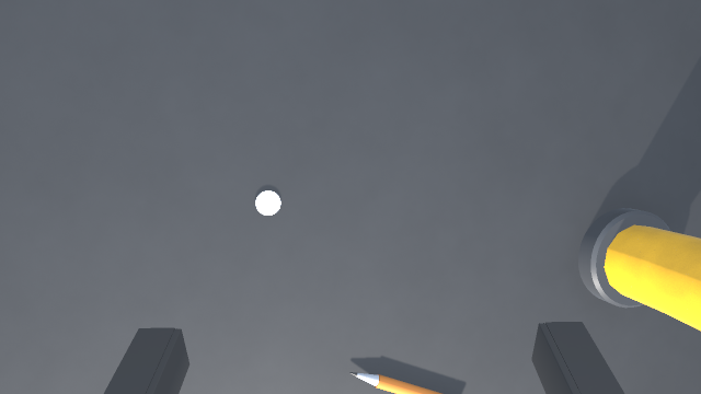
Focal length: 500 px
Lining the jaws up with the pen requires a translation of 3.3 cm right and 24.9 cm down.
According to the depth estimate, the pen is 42.3 cm from the camera.
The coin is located 28.0 cm from the end effector's fingertips.
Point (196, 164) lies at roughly 37.9 cm from the camera.
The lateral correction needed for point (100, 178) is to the left.
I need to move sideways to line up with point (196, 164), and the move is 12.0 cm left.
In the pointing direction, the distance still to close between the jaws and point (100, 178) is 23.8 cm.
